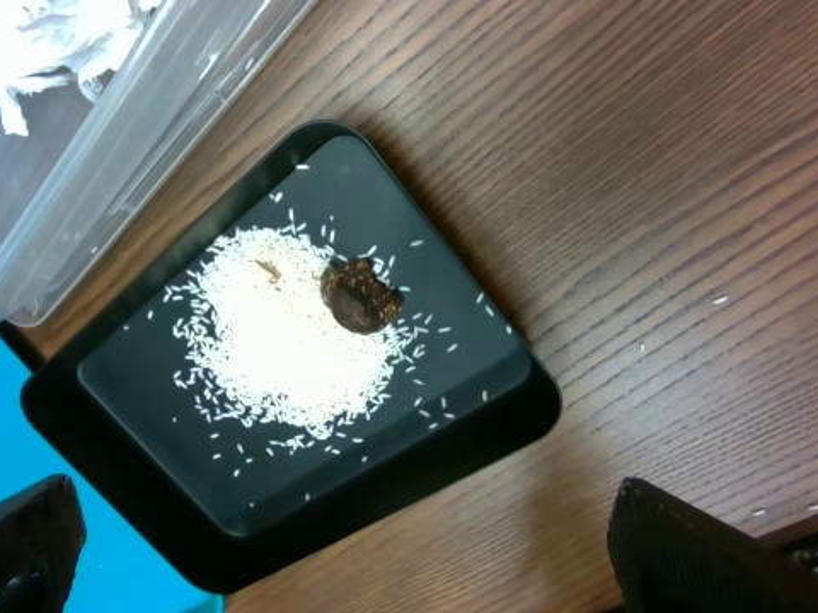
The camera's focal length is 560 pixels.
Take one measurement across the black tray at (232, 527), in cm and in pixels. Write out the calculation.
Actual size ≈ 19.8 cm
Edges: (169, 250), (402, 505)
Size in the image = √((402 − 169)² + (505 − 250)²) = 345 px
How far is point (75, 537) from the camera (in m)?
0.096
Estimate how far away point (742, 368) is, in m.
0.276
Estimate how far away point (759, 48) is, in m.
0.227
